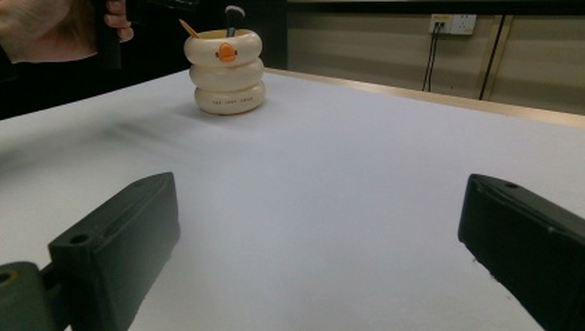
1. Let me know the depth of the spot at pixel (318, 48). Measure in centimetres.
roughly 168.1 centimetres
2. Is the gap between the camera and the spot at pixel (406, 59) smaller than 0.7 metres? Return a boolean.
false
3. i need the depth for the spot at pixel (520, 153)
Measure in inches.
roughly 11.3 inches
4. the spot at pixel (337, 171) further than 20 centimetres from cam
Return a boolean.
true
